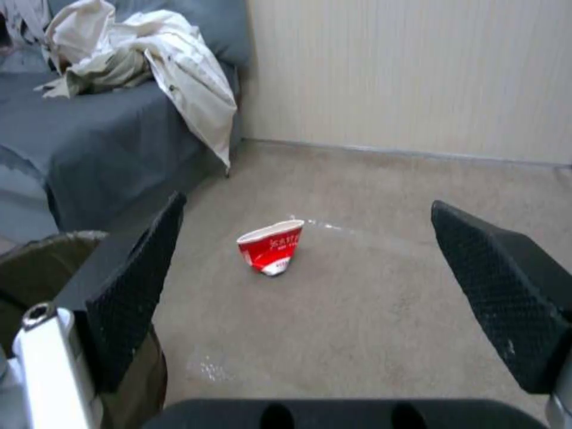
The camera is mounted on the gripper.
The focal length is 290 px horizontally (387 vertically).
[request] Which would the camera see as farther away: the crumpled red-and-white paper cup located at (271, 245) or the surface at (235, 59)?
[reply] surface at (235, 59)
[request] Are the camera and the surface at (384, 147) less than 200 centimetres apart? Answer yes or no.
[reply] Yes.
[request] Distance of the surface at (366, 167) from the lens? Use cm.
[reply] 102.1
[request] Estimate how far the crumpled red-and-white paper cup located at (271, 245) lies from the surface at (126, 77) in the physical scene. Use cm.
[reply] 61.6
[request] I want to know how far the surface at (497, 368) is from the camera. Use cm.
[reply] 47.5
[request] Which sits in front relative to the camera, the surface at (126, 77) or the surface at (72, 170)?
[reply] surface at (72, 170)
